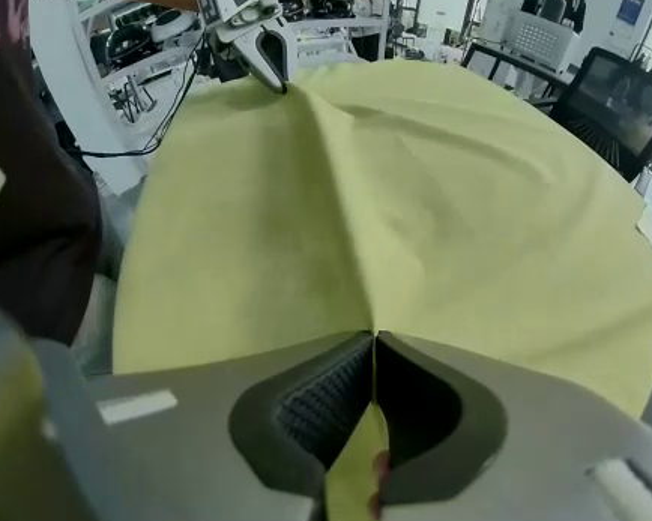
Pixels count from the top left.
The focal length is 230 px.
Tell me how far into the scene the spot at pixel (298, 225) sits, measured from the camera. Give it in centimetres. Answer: Close to 17.0 cm.
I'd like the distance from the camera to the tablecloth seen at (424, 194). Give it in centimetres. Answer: 17.0 cm.
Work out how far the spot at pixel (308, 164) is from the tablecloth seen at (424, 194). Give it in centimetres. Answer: ~12.7 cm
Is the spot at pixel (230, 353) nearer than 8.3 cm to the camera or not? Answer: no
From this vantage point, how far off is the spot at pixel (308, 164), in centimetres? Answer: It's roughly 23.0 cm from the lens.
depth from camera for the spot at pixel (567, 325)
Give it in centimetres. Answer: About 11.3 cm from the camera.
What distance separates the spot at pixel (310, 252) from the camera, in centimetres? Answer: That's 16.0 cm.
